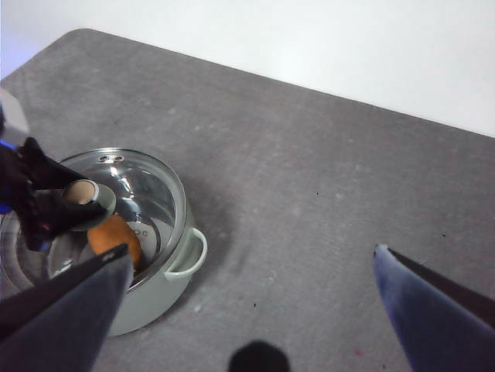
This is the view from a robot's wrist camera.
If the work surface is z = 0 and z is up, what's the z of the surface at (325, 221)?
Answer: 0 millimeters
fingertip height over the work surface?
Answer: 413 millimeters
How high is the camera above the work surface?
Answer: 536 millimeters
